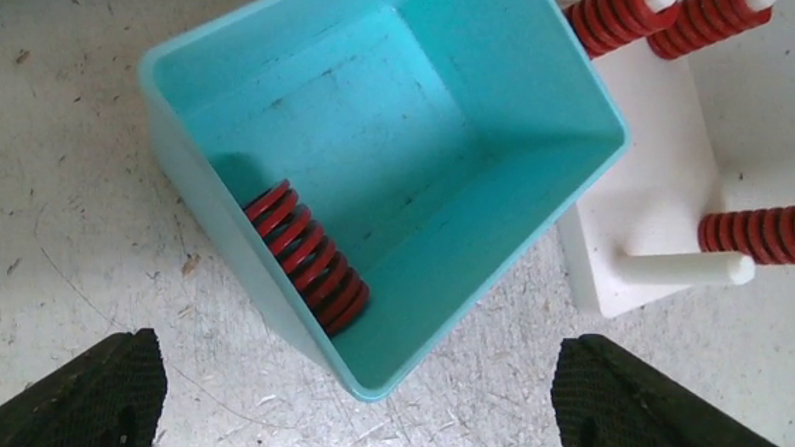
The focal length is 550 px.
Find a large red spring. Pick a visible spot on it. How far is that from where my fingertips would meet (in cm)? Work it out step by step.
Where the fingertips would meet: pixel (365, 366), depth ≈ 9.5 cm
Large red spring: pixel (328, 285), depth ≈ 18.7 cm
Forward = object depth − fingertip depth = 18.7 − 9.5 = 9.2 cm
Right of the fingertips ≈ -1.2 cm
Down from the fingertips ≈ 0.5 cm
Distance = √(forward² + right² + down²) = √(9.2² + (-1.2)² + 0.5²) = 9.3 cm
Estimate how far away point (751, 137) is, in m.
0.371
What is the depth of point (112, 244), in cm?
19.0
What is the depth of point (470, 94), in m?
0.253
